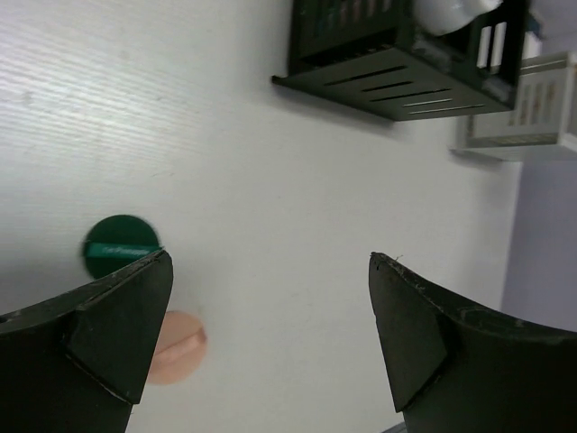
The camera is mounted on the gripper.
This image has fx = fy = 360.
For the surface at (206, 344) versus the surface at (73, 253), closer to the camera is the surface at (73, 253).
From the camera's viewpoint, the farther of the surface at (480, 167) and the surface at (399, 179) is the surface at (480, 167).
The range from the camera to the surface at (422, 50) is 0.224 metres.
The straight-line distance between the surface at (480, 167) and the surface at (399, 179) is 0.225 metres.
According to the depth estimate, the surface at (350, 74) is 0.269 metres from the camera.
